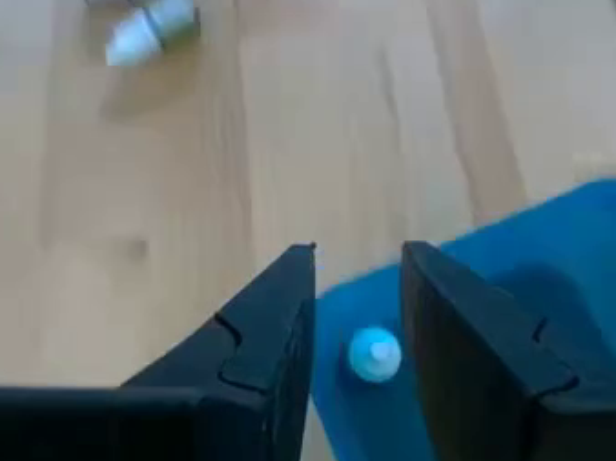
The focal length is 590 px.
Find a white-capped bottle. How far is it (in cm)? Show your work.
Pixel: (374, 358)
Endpoints: (374, 327), (374, 381)
Apparent span = 381 − 327 = 54 px
Actual span ≈ 2.0 cm
Depth = focal length × actual span ÷ apparent span = 590 × 2.0 ÷ 54 = 21.9 cm
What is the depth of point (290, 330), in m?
0.072
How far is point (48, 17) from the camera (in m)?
0.300
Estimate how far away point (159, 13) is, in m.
0.281
